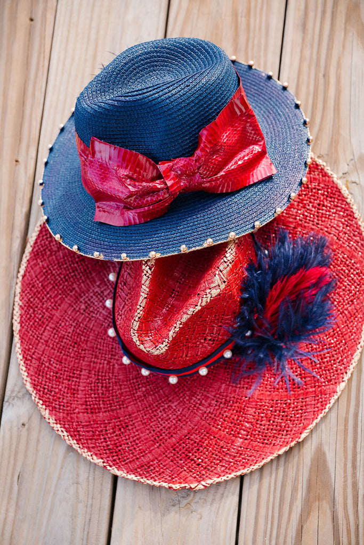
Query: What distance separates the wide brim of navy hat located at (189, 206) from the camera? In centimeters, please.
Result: 89.5 centimeters from the camera.
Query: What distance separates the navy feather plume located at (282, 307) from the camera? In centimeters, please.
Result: 91.7 centimeters from the camera.
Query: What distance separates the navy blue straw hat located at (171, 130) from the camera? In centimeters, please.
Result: 84.8 centimeters from the camera.
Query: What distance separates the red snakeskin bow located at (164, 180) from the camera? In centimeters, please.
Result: 86.4 centimeters from the camera.
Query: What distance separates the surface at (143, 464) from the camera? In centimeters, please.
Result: 97.2 centimeters from the camera.
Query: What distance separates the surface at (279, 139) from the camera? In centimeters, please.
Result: 96.4 centimeters from the camera.
